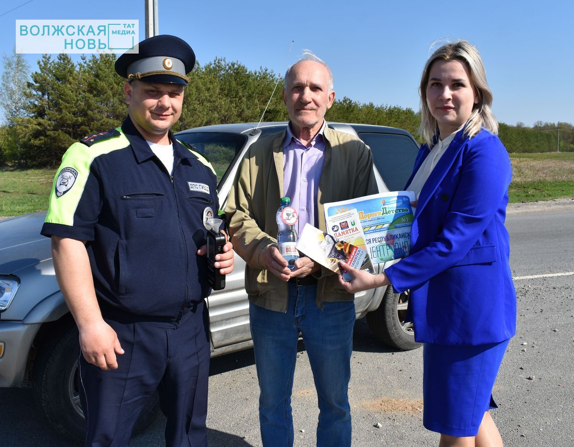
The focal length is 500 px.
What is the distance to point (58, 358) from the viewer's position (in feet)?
9.37

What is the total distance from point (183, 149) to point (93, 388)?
3.67 ft

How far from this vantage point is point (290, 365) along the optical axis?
103 inches

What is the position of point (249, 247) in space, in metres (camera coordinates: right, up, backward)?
(-0.18, -0.12, -2.42)

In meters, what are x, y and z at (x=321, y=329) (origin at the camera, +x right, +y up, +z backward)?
(0.18, -0.54, -2.53)

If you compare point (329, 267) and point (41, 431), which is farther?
point (41, 431)

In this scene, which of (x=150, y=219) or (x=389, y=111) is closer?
(x=150, y=219)

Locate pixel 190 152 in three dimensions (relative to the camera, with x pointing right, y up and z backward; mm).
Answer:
(-458, 337, -2369)

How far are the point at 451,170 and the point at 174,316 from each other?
4.34 ft

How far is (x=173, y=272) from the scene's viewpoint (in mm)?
2119

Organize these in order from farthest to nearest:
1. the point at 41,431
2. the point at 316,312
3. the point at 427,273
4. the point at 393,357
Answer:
the point at 393,357 → the point at 41,431 → the point at 316,312 → the point at 427,273

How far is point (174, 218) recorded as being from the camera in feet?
7.00

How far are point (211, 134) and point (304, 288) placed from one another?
6.88 feet

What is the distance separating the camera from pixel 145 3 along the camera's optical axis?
9602 mm

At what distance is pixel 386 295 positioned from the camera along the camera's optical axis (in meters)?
4.29

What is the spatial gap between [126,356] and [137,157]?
84cm

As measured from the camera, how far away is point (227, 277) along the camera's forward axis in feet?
11.3

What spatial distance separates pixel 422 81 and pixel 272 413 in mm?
1814

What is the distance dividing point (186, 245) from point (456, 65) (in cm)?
138

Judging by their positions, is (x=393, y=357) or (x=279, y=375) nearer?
(x=279, y=375)

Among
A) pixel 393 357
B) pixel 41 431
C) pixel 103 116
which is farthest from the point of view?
pixel 103 116

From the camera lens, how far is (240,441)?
10.3 ft

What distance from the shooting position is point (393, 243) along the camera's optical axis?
220 centimetres
